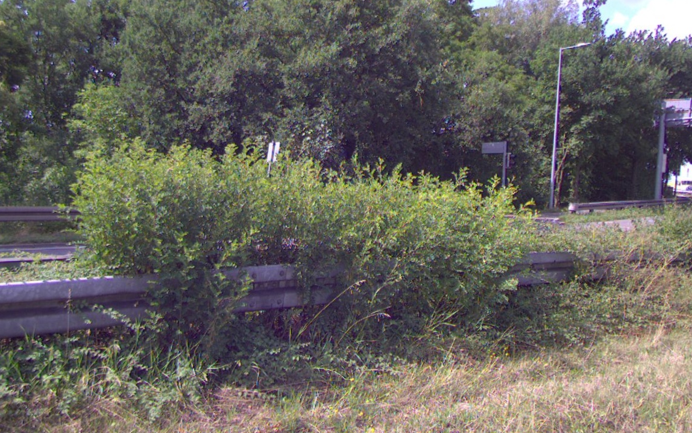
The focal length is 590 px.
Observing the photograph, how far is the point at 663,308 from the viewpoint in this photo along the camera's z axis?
6.27 meters

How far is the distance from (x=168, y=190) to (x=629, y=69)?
4151 centimetres

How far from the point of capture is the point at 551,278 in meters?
5.98

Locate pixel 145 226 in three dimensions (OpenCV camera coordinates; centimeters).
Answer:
(-120, 6, 345)

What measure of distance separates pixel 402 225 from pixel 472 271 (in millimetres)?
677

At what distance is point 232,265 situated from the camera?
375cm

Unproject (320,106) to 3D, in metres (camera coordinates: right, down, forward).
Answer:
(-0.98, -3.90, 21.81)

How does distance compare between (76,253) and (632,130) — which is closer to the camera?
(76,253)

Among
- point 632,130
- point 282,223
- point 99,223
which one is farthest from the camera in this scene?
point 632,130

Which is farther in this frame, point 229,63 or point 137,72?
point 137,72

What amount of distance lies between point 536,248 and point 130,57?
22610 millimetres

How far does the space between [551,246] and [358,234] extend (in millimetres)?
2427

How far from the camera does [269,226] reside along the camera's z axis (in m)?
4.37

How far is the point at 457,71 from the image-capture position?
31344 mm

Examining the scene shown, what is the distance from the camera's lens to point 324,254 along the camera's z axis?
4.31m

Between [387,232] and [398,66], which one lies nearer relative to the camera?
[387,232]

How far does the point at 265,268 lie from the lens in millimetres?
4068

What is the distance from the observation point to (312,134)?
2106 centimetres

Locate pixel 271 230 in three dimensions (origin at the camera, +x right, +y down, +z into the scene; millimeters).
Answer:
(-536, 97, 4202)

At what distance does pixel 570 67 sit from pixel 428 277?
3277 centimetres

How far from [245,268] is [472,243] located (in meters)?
1.73

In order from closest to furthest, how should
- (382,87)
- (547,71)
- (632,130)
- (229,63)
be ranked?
1. (229,63)
2. (382,87)
3. (547,71)
4. (632,130)

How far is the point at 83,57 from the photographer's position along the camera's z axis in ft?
131
